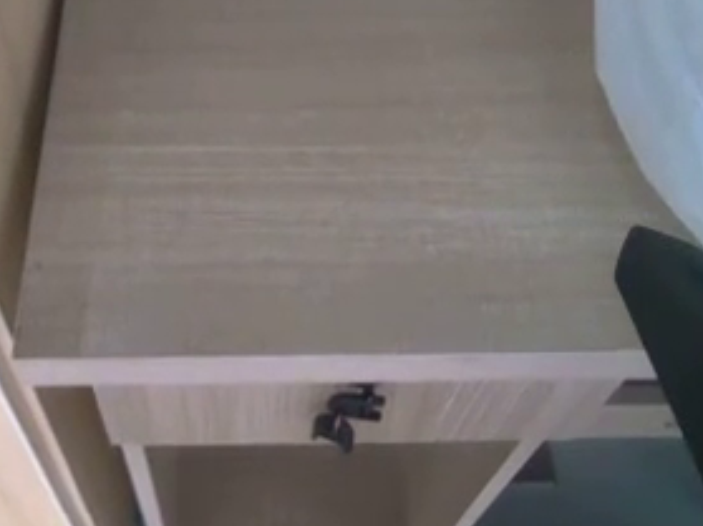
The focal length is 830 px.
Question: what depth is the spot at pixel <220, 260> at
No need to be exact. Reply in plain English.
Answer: In camera coordinates, the spot at pixel <220, 260> has a depth of 42 cm.

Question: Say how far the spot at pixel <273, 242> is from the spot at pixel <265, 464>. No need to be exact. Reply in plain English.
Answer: Measured point to point, the spot at pixel <273, 242> and the spot at pixel <265, 464> are 60 cm apart.

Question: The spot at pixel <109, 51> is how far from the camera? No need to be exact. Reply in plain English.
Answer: Seen from the camera, the spot at pixel <109, 51> lies at a depth of 50 cm.

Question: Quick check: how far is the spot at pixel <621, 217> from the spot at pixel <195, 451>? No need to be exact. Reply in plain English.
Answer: The 3D distance between the spot at pixel <621, 217> and the spot at pixel <195, 451> comes to 64 cm.

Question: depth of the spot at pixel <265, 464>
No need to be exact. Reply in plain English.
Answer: The camera is separated from the spot at pixel <265, 464> by 97 cm.

